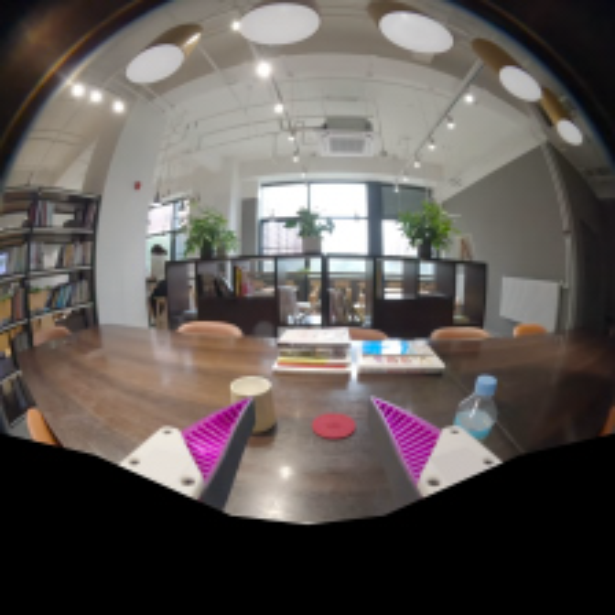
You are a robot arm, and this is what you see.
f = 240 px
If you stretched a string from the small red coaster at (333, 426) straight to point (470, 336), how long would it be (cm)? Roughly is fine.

I'd say 100 cm.

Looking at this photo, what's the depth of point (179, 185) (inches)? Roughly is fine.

About 218 in from the camera.

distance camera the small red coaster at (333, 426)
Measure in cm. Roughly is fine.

Around 43 cm.

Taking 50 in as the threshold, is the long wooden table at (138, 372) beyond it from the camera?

No

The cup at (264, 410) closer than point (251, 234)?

Yes

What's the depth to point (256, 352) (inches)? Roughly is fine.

About 35 in.

